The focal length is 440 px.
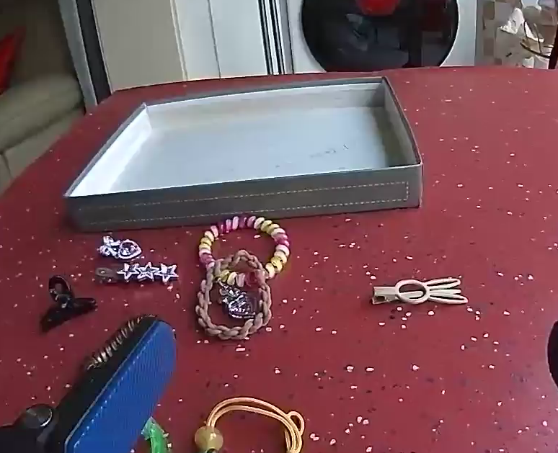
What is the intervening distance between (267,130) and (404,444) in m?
0.354

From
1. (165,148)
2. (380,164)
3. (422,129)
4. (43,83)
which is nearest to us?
(380,164)

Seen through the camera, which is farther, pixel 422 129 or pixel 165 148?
pixel 165 148

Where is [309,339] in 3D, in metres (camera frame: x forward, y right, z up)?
(0.241, 0.016, -0.063)

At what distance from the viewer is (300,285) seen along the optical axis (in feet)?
0.909

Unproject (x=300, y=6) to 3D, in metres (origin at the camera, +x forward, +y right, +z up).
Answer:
(1.265, 0.049, 0.684)

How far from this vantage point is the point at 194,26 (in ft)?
4.020

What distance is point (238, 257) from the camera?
282 millimetres

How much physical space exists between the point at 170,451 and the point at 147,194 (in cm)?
19.3

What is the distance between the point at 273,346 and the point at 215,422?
0.189ft

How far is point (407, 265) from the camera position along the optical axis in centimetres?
27.5

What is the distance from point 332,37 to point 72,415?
4.580ft

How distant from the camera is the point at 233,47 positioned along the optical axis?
1408 mm

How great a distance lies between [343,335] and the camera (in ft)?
0.786

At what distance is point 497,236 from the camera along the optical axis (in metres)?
0.280

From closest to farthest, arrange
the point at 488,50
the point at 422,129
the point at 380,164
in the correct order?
the point at 380,164, the point at 422,129, the point at 488,50

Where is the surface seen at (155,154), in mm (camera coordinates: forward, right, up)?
(458, -133, 74)

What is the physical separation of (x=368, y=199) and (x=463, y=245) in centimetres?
7.8

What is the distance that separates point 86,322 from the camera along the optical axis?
27.6 centimetres

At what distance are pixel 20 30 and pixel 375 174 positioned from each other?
164.4cm

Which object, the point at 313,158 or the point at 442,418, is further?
the point at 313,158

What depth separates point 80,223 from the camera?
35.3 centimetres
